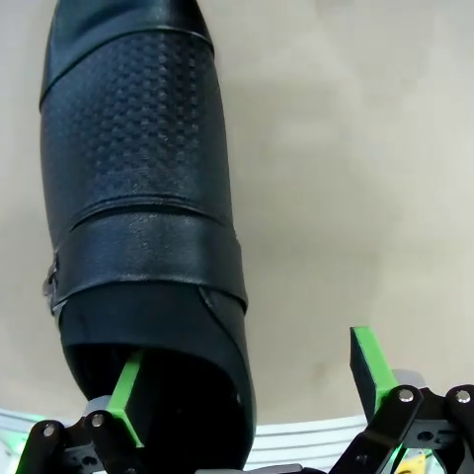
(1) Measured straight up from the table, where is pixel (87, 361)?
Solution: approximately 8.8 cm
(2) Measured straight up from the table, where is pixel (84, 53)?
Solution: approximately 3.6 cm
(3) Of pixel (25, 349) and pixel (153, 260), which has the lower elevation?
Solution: pixel (25, 349)
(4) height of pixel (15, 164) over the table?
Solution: approximately 0.0 cm
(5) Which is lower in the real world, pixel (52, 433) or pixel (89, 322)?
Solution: pixel (89, 322)
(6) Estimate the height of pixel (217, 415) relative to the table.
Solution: approximately 9.1 cm
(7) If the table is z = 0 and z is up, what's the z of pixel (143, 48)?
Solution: approximately 4.1 cm
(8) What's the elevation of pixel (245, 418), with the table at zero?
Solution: approximately 9.4 cm
